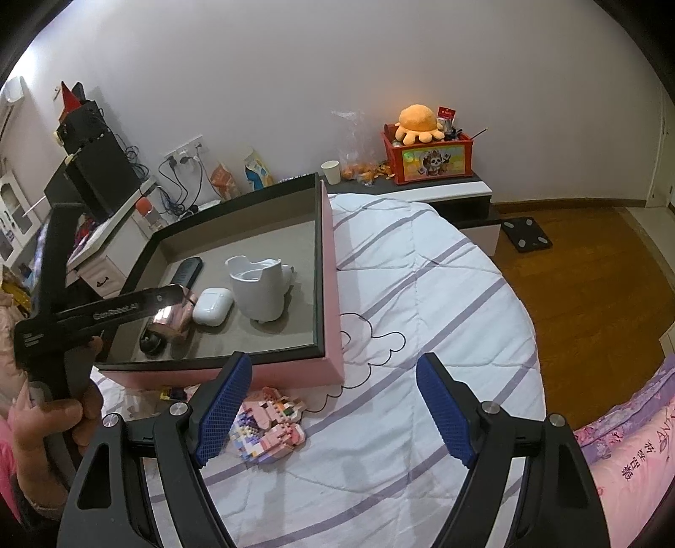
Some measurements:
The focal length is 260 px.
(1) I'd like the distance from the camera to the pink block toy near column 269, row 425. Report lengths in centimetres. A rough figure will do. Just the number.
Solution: 16
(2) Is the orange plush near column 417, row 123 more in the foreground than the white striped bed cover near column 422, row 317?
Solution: No
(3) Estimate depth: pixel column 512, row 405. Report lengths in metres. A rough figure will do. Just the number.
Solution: 0.14
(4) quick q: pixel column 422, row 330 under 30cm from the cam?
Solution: Yes
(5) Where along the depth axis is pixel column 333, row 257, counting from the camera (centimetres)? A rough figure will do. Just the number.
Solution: 25
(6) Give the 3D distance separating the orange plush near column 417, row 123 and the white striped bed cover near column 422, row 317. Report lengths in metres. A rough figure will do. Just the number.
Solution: 0.87
